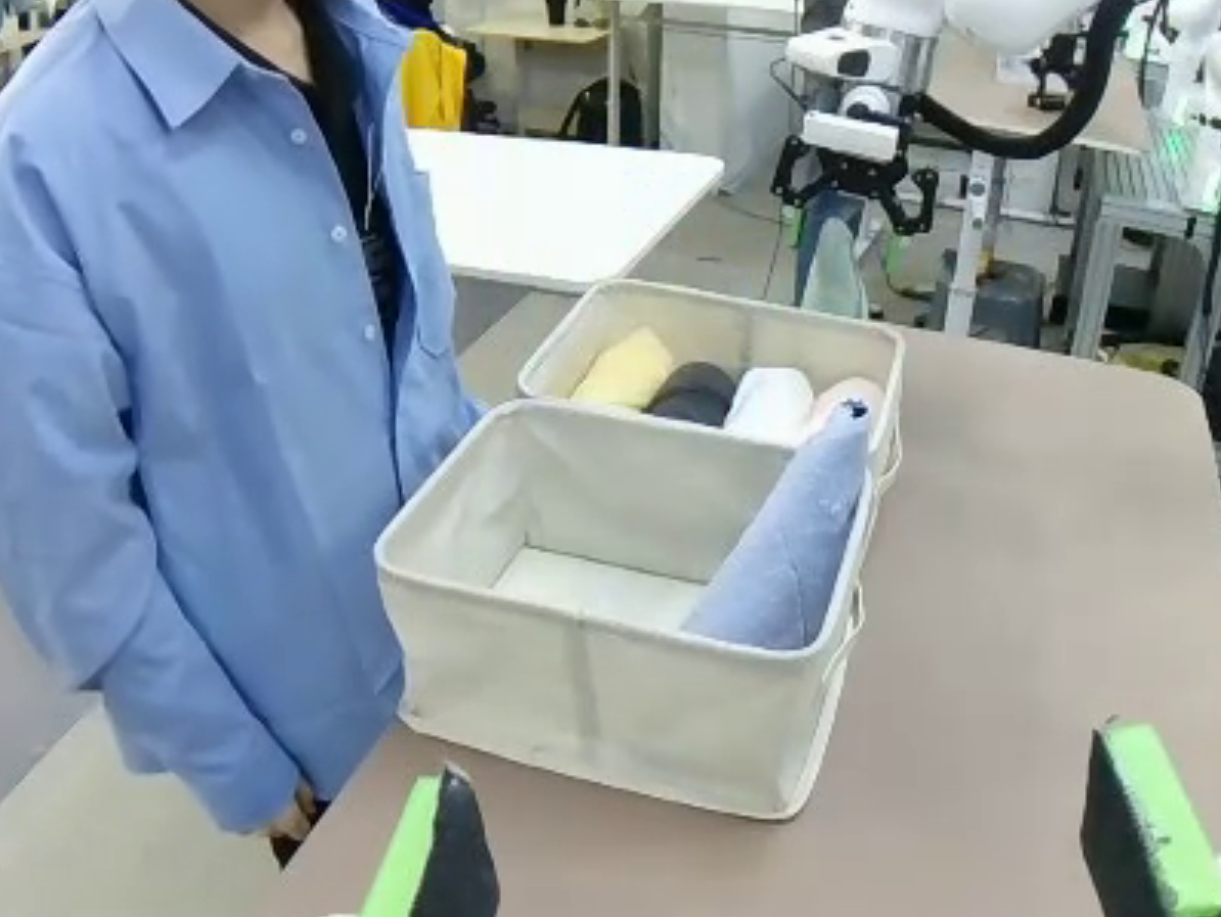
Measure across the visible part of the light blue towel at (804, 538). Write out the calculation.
Actual size ≈ 6.1 cm
Edges: (760, 510), (841, 561)
Apparent size = sqrt((841 - 760)^2 + (561 - 510)^2) = 96 px
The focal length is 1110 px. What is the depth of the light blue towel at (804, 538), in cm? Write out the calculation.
Depth = focal length * actual size / apparent size = 1110 * 6.1 / 96 = 70.5 cm
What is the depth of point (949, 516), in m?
0.952
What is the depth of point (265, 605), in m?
0.734
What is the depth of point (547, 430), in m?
0.828
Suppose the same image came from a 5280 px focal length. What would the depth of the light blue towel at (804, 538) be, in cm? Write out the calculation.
Depth = focal length * actual size / apparent size = 5280 * 6.1 / 96 = 335.5 cm
